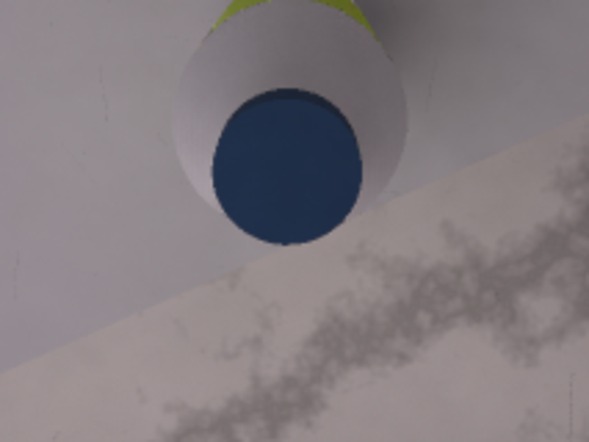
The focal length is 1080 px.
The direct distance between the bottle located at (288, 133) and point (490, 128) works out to 18.6 centimetres.
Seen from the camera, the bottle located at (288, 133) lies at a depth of 21.2 centimetres.
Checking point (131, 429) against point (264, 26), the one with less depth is point (264, 26).
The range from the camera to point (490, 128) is 38.4 centimetres.
